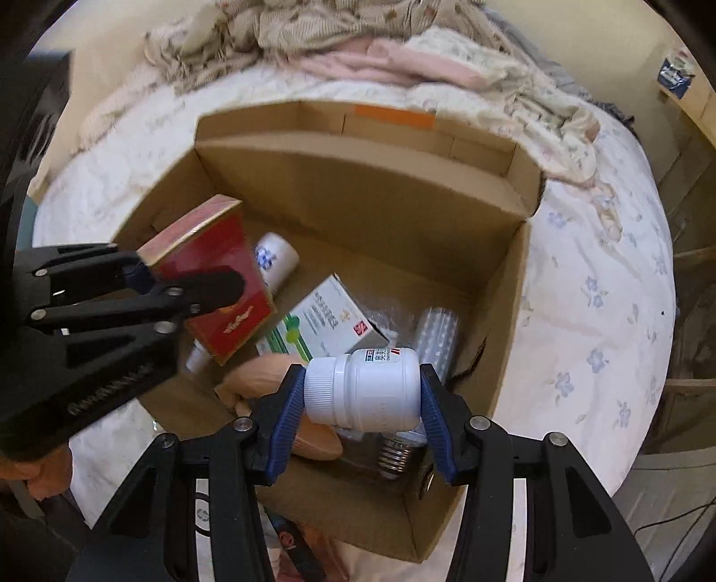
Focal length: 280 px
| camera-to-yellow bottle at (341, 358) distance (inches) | no yellow bottle visible |
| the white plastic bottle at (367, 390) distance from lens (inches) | 4 |
